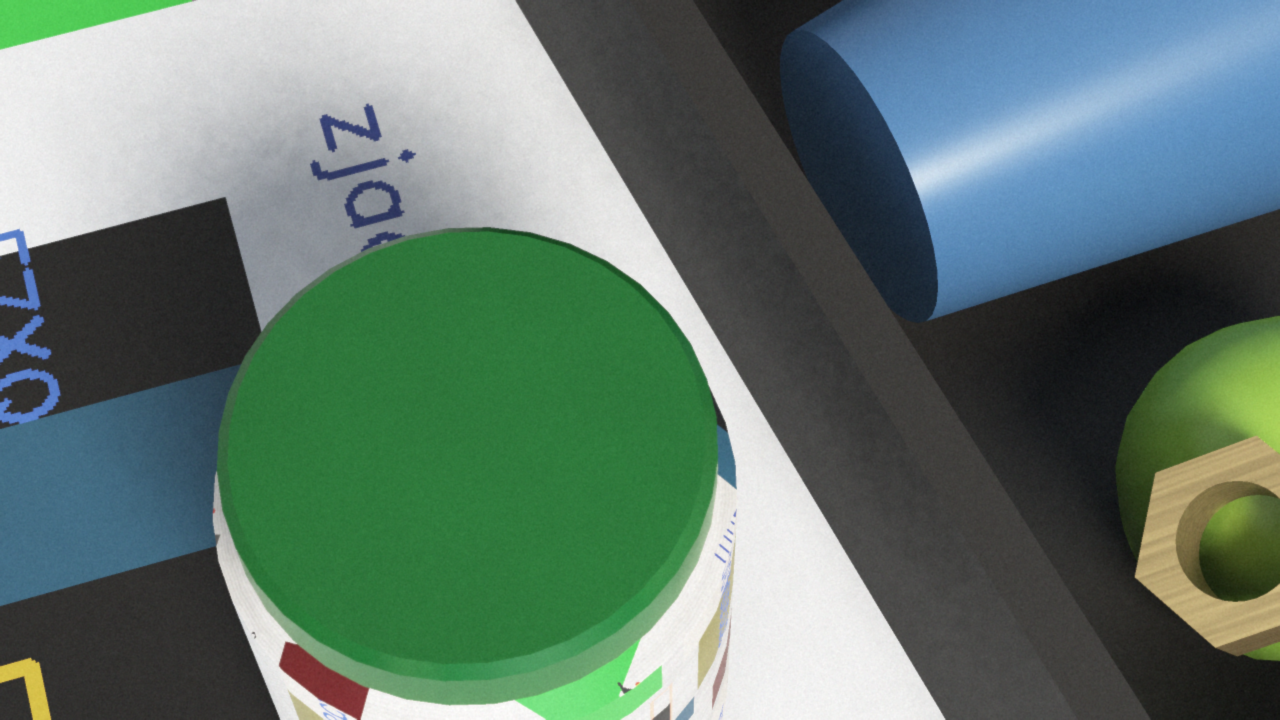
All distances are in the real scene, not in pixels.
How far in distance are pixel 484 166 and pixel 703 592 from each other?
0.576 feet

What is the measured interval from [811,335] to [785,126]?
0.100 m

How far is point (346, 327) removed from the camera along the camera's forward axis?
1.369 ft

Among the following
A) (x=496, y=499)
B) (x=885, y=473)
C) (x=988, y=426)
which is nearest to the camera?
(x=496, y=499)

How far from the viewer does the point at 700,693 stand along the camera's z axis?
44.9 centimetres

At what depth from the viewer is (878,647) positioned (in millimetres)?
514

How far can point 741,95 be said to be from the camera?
0.485m

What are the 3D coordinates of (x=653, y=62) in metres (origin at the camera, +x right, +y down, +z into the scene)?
(0.003, -0.057, 0.498)

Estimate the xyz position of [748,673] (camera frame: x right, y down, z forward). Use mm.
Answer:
(21, 62, 512)

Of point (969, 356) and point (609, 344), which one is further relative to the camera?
point (969, 356)

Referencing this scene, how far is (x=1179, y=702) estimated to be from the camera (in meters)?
0.505

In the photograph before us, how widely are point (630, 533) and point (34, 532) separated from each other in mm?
176

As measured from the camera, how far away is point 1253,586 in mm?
465

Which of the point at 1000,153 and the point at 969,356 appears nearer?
the point at 1000,153

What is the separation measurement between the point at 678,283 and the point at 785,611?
7.8 centimetres

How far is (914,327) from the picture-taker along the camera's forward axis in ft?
1.782

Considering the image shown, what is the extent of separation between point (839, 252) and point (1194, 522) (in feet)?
0.259

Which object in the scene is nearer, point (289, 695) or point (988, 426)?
point (289, 695)

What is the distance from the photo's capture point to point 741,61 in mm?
574

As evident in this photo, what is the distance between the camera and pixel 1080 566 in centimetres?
51.8

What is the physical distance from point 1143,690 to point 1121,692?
7.9 cm

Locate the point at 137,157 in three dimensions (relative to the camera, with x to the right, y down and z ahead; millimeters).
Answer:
(-110, -44, 568)

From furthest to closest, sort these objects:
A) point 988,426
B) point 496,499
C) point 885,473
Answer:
point 988,426
point 885,473
point 496,499
